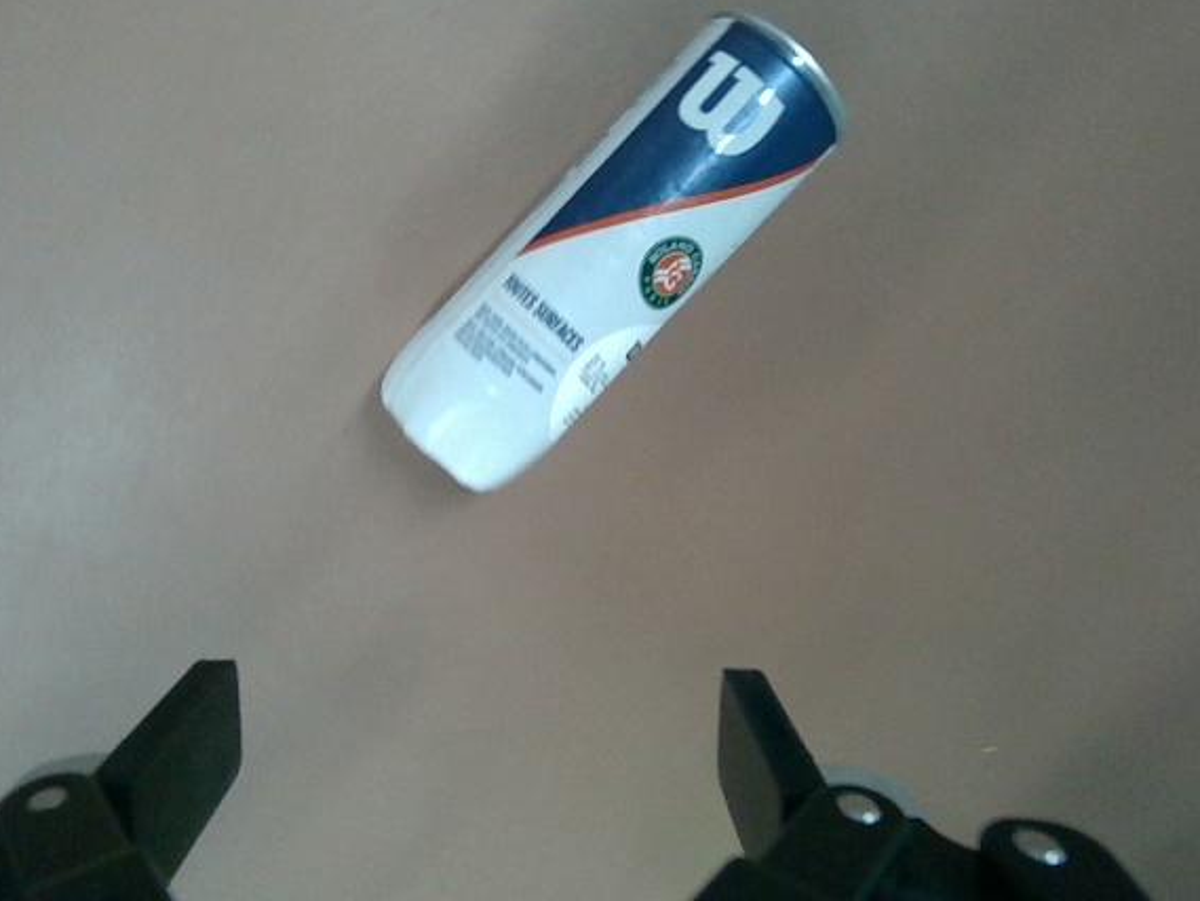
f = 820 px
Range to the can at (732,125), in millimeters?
308 mm.
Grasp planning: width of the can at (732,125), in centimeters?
6.9 cm.
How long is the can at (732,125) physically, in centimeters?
21.1 cm.
